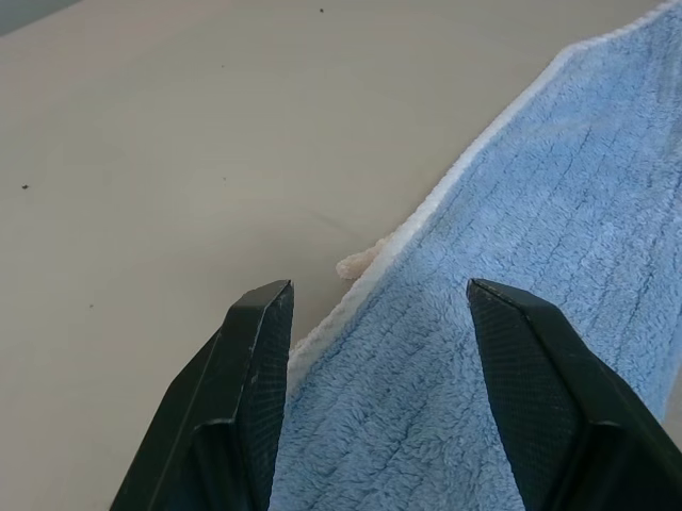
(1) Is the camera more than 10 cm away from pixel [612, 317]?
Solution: yes
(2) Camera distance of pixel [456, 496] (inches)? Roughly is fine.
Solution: 4 in
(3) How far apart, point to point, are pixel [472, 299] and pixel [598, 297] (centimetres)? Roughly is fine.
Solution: 7 cm
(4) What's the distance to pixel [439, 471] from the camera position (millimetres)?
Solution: 107 mm
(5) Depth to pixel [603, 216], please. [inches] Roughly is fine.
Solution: 7 in
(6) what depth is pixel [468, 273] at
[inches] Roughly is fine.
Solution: 6 in
